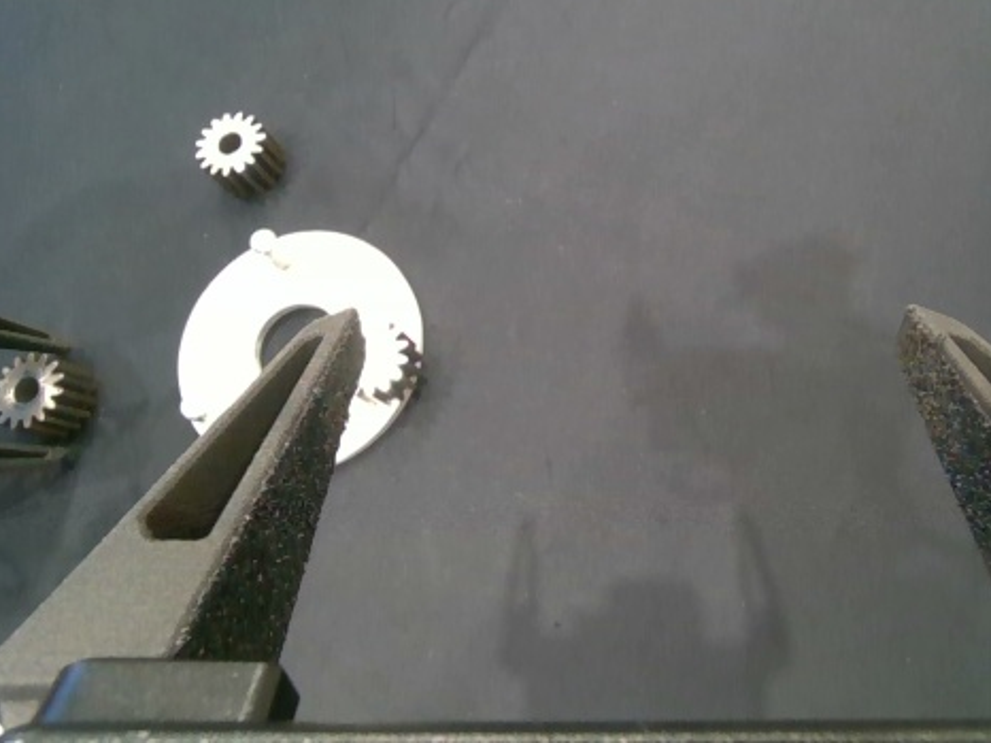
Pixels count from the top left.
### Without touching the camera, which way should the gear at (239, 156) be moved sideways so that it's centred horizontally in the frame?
right

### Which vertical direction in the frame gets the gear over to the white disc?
down

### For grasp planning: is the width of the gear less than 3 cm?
nope

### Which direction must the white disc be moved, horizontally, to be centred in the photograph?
right

